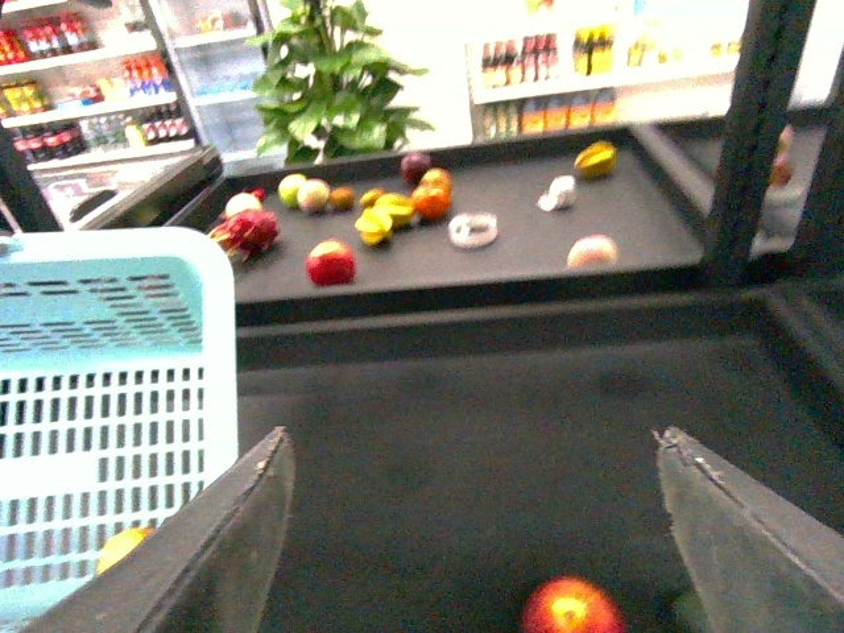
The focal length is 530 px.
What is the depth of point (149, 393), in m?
0.48
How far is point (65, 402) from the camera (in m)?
0.47
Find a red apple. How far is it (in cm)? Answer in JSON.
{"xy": [570, 611], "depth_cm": 41.8}
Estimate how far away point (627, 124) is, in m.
1.36
